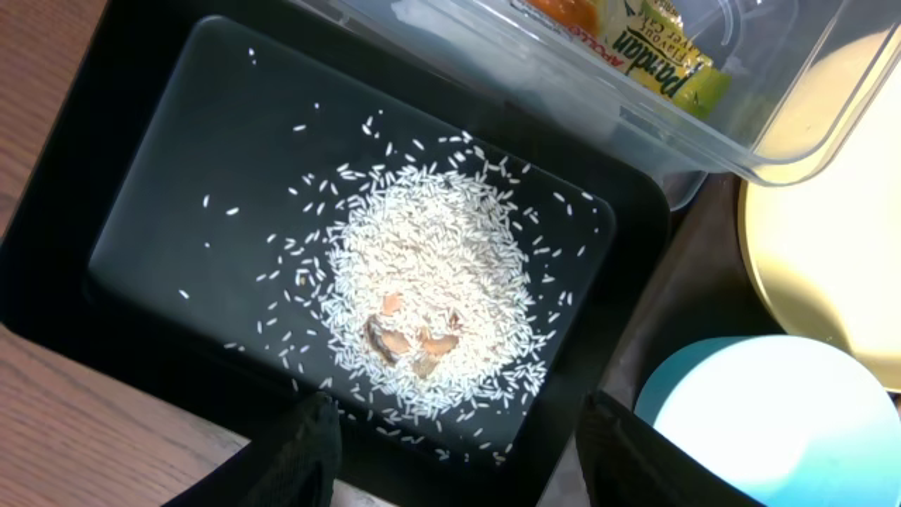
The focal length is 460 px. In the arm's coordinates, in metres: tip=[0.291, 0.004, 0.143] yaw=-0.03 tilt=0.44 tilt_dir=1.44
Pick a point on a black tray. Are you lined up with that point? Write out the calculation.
Black tray: pixel (142, 347)
Where the gripper would land: (438, 312)
Offset right in the image ≈ -0.153 m
Offset up in the image ≈ -0.020 m
Image right, in the arm's axes = (cos(yaw), sin(yaw)) = (cos(-0.03), sin(-0.03)) = (1.000, -0.030)
Image up, in the arm's axes = (-sin(yaw), cos(yaw)) = (0.030, 1.000)
Move = offset right · image right + offset up · image up = -0.153 · (1.000, -0.030) + (-0.020) · (0.030, 1.000) = (-0.154, -0.015) m
Goal = tip + move = (0.291, 0.004) + (-0.154, -0.015) = (0.137, -0.011) m
Distance to move = √((-0.154)² + (-0.015)²) = 0.155 m
Lined up (within 0.02 m)? 0.155 ≥ 0.02, so no
